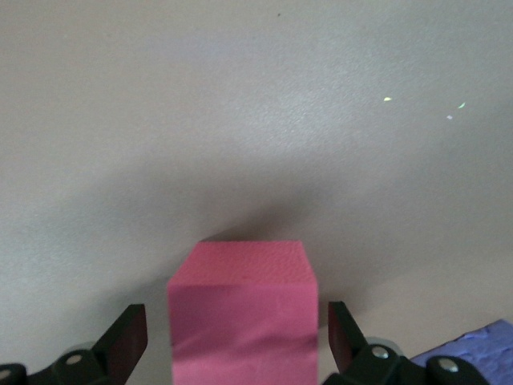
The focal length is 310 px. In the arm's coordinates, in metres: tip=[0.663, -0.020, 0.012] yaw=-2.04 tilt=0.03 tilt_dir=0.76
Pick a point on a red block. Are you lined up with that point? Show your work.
Red block: at (242, 317)
Where the gripper would land: (238, 306)
Gap right in the picture ≈ 0.006 m
Gap up in the picture ≈ 0.015 m, after correcting for the viewing angle (in raw pixels, the point is below the landing spot)
Picture right, in the arm's axes = (cos(yaw), sin(yaw)) = (cos(-2.04), sin(-2.04)) = (-0.452, -0.892)
Picture up, in the arm's axes = (-sin(yaw), cos(yaw)) = (0.892, -0.452)
Move = gap right × picture right + gap up × picture up = 0.006 × (-0.452, -0.892) + 0.015 × (0.892, -0.452) = (0.011, -0.012) m
Target = tip + move = (0.663, -0.020) + (0.011, -0.012) = (0.674, -0.032) m
Distance to move = √(0.011² + (-0.012)²) = 0.016 m
Lined up (within 0.02 m)? 0.016 < 0.02, so yes
